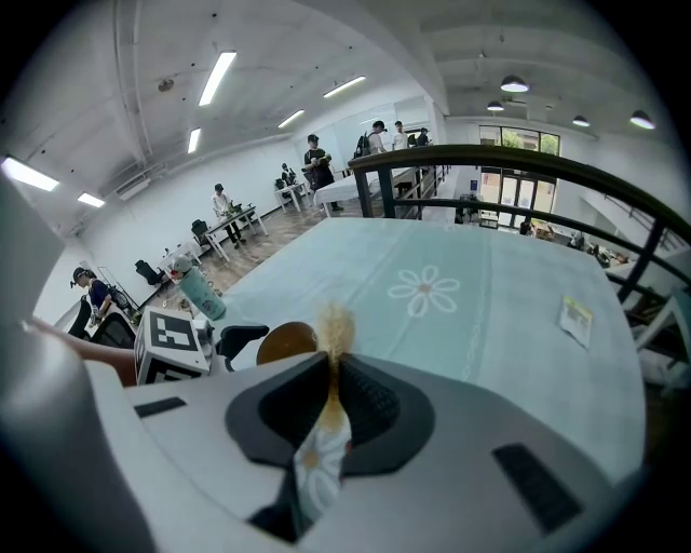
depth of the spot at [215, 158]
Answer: About 367.4 cm
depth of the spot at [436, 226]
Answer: About 52.7 cm
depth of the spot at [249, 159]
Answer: About 442.8 cm
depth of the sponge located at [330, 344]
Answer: About 11.0 cm
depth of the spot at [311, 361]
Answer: About 9.6 cm
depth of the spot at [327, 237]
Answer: About 70.1 cm
